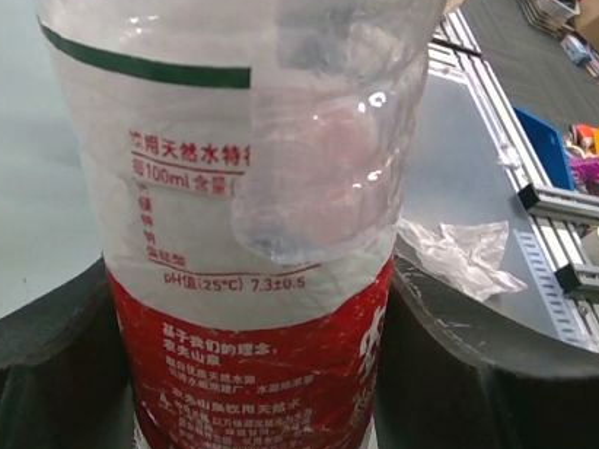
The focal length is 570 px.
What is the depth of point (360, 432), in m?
0.11
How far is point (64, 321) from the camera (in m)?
0.09
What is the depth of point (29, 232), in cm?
45.3
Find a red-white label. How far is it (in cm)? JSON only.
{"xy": [254, 414], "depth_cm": 9.3}
